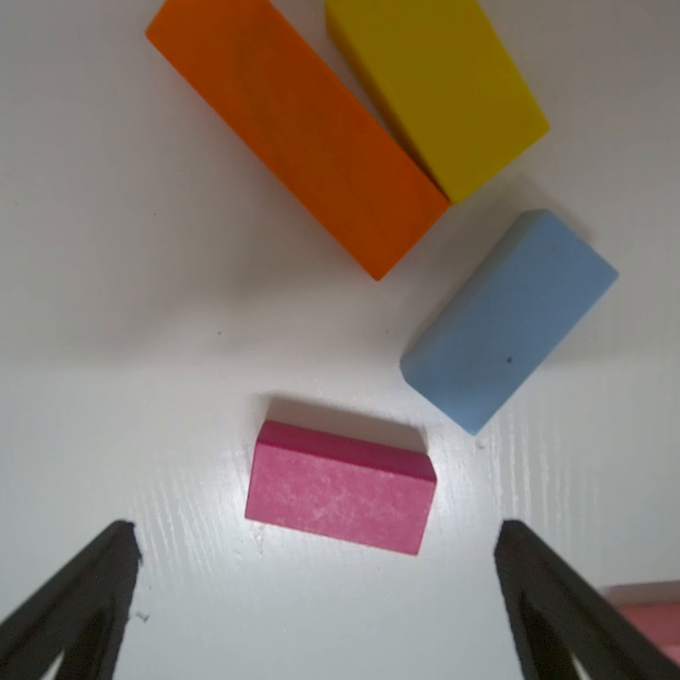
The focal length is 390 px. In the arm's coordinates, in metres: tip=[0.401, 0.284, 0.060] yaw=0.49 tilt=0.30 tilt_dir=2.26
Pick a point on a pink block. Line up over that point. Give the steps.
Pink block: at (334, 486)
Where the gripper would land: (317, 477)
Error right in the image ~ 0.005 m
Error up in the image ~ -0.003 m
Image right, in the arm's axes = (cos(yaw), sin(yaw)) = (cos(0.49), sin(0.49)) = (0.882, 0.471)
Image up, in the arm's axes = (-sin(yaw), cos(yaw)) = (-0.471, 0.882)
Move = error right * image right + error up * image up = 0.005 * (0.882, 0.471) + (-0.003) * (-0.471, 0.882) = (0.006, 0.000) m
Goal = tip + move = (0.401, 0.284) + (0.006, 0.000) = (0.407, 0.284) m
Length of the move = sqrt(0.006**2 + 0.000**2) = 0.006 m
Lined up before the move (within 0.02 m)? 0.006 < 0.02, so yes
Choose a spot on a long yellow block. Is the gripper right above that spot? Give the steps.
Long yellow block: at (415, 38)
Where the gripper would land: (317, 477)
Error right in the image ~ 0.025 m
Error up in the image ~ 0.124 m
Image right, in the arm's axes = (cos(yaw), sin(yaw)) = (cos(0.49), sin(0.49)) = (0.882, 0.471)
Image up, in the arm's axes = (-sin(yaw), cos(yaw)) = (-0.471, 0.882)
Move = error right * image right + error up * image up = 0.025 * (0.882, 0.471) + 0.124 * (-0.471, 0.882) = (-0.036, 0.121) m
Goal = tip + move = (0.401, 0.284) + (-0.036, 0.121) = (0.365, 0.405) m
Length of the move = sqrt((-0.036)**2 + 0.121**2) = 0.126 m
Lined up (within 0.02 m)? 0.126 >= 0.02, so no
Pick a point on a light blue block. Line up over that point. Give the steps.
Light blue block: at (542, 277)
Where the gripper would land: (317, 477)
Error right in the image ~ 0.067 m
Error up in the image ~ 0.062 m
Image right, in the arm's axes = (cos(yaw), sin(yaw)) = (cos(0.49), sin(0.49)) = (0.882, 0.471)
Image up, in the arm's axes = (-sin(yaw), cos(yaw)) = (-0.471, 0.882)
Move = error right * image right + error up * image up = 0.067 * (0.882, 0.471) + 0.062 * (-0.471, 0.882) = (0.030, 0.086) m
Goal = tip + move = (0.401, 0.284) + (0.030, 0.086) = (0.431, 0.370) m
Length of the move = sqrt(0.030**2 + 0.086**2) = 0.091 m
Lined up before the move (within 0.02 m)? 0.091 >= 0.02, so no
